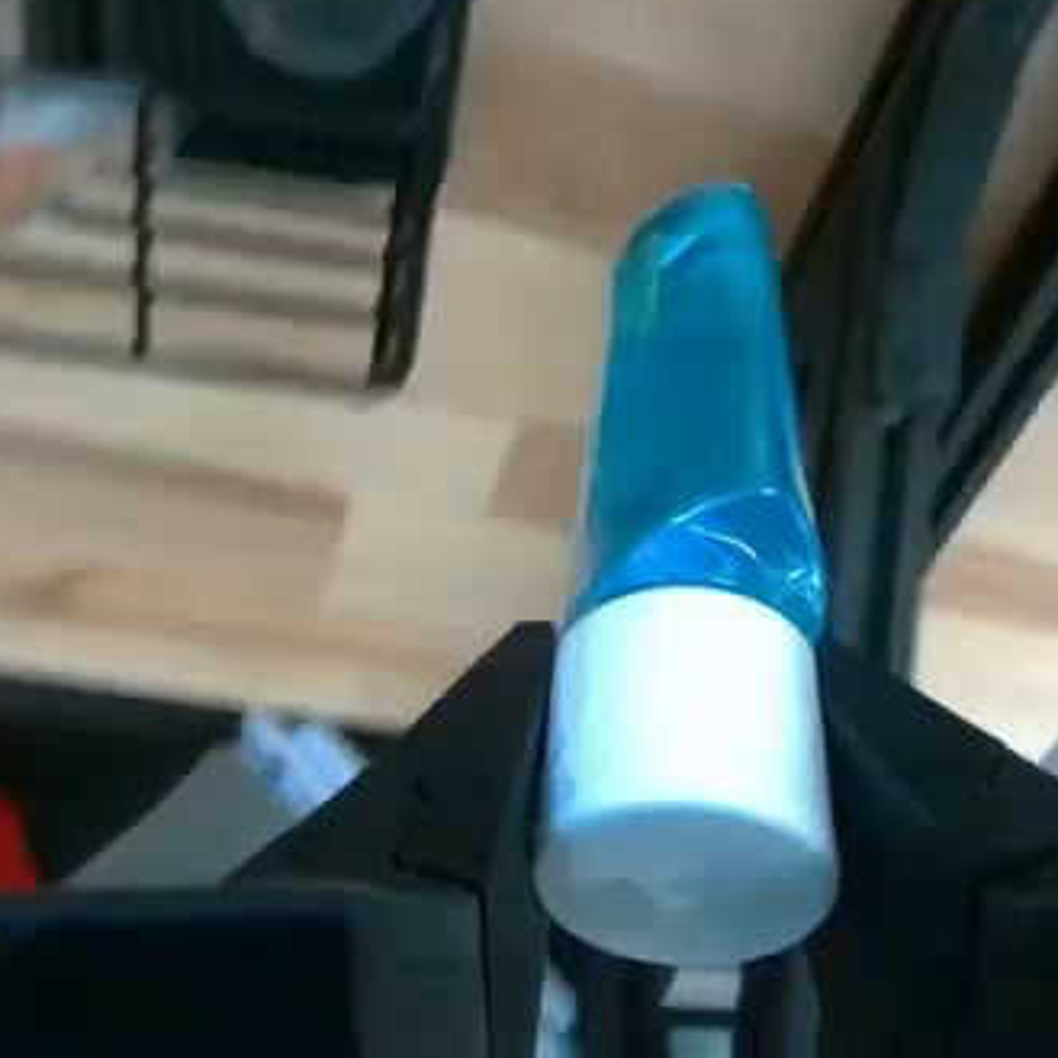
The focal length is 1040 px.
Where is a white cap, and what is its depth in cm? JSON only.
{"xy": [689, 837], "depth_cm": 7.1}
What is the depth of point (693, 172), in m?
0.237
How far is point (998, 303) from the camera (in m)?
0.257
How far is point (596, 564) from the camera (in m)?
0.093
